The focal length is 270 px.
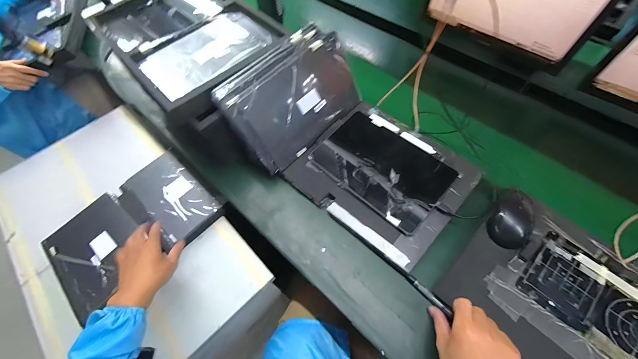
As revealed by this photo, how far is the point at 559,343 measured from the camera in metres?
0.391

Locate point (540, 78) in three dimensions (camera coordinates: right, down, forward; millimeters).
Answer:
(524, -238, 646)

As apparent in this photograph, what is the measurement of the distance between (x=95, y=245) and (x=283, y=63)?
1.919 ft

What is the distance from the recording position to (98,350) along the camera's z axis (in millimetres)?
384

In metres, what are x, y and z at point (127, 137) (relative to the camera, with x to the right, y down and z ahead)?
(-0.584, -0.128, 0.835)

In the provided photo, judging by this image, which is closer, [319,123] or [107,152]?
[319,123]

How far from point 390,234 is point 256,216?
0.864ft

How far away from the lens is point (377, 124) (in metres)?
0.595

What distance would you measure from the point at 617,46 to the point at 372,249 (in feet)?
1.997

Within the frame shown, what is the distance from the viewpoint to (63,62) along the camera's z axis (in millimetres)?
789

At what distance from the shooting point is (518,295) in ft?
1.413

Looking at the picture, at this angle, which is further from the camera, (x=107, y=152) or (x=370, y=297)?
(x=107, y=152)

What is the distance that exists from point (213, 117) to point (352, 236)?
33.6 centimetres

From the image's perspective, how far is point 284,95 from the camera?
0.524 m

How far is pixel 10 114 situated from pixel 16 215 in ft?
1.263

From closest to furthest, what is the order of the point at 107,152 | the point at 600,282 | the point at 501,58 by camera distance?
1. the point at 600,282
2. the point at 501,58
3. the point at 107,152

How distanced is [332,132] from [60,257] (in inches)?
26.32

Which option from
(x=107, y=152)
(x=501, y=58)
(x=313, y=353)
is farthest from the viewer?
(x=107, y=152)

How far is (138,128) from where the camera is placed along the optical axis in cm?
84.9

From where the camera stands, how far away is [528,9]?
593mm

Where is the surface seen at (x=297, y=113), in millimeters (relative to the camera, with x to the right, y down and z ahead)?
(-44, -134, 554)

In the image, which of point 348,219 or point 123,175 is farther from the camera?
point 123,175

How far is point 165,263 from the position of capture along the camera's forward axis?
1.661ft
